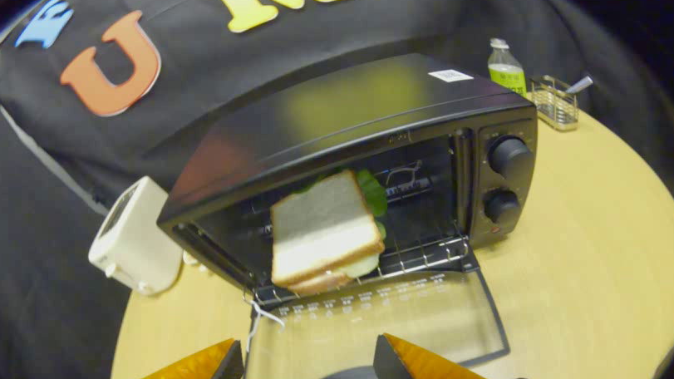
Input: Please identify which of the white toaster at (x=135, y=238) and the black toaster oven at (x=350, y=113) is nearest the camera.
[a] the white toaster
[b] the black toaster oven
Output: b
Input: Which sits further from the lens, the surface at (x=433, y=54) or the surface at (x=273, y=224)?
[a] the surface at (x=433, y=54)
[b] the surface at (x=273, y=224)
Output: a
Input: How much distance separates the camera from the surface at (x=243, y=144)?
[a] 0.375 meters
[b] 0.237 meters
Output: b
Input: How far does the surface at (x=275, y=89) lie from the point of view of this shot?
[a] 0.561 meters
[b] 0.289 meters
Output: a
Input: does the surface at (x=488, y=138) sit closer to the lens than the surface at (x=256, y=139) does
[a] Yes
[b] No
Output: a
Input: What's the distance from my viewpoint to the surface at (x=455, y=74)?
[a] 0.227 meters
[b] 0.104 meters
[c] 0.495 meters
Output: a
